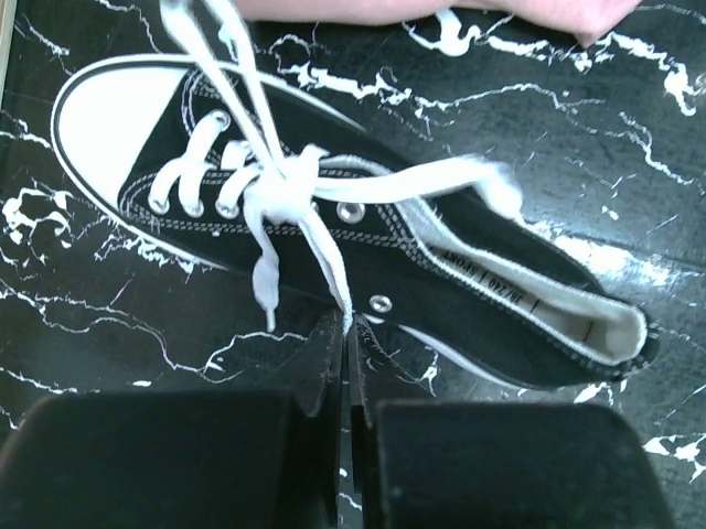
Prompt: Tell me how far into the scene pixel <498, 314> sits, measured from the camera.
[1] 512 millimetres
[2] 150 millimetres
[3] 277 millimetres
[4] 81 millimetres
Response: [2] 150 millimetres

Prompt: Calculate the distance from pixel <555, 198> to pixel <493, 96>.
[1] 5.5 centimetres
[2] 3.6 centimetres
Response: [1] 5.5 centimetres

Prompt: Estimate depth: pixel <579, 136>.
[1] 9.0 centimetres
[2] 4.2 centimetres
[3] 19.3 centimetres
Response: [3] 19.3 centimetres

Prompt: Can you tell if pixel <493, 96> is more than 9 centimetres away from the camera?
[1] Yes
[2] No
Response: [1] Yes

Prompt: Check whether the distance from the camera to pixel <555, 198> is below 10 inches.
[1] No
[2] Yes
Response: [2] Yes

